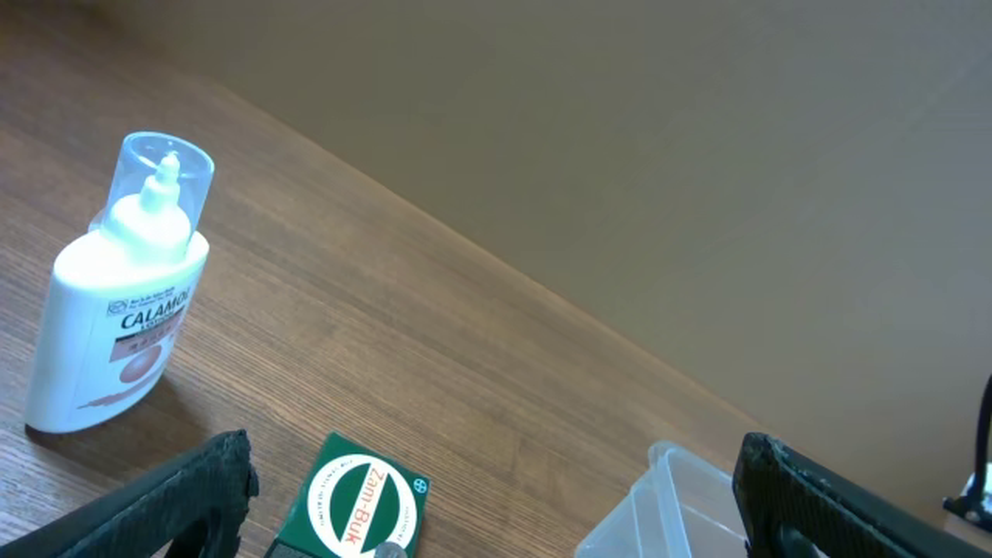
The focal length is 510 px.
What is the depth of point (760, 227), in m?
0.572
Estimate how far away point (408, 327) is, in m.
0.416
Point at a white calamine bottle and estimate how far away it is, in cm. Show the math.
Position in the image: (126, 272)
Endpoints: (54, 264), (185, 312)
Span in the image = sqrt((185 - 54)**2 + (312 - 264)**2) = 140 px
Physical span ~ 5.4 cm
Depth = focal length * physical span / span in the image = 510 * 5.4 / 140 = 19.7 cm
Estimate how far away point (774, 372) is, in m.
0.648
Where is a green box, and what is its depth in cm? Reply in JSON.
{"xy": [360, 502], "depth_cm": 23.9}
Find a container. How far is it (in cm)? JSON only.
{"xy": [676, 516], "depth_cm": 24.3}
